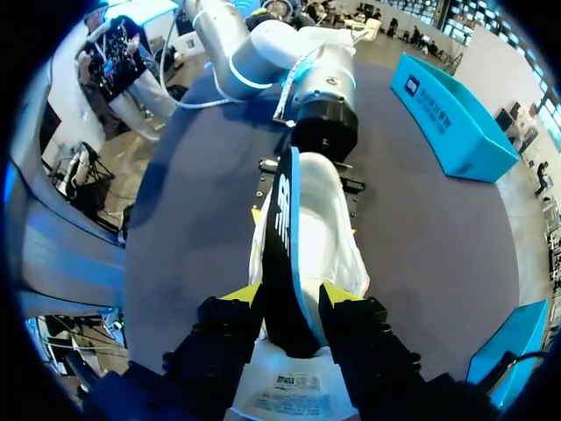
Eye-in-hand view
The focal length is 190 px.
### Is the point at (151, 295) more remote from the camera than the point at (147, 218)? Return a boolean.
False

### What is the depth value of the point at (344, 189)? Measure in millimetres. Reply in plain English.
The camera is 223 millimeters from the point at (344, 189).

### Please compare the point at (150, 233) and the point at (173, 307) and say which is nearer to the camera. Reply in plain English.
The point at (173, 307) is nearer.

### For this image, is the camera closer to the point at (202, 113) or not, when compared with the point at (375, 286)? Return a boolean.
False

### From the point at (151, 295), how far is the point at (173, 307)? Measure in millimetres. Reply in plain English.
approx 48 millimeters

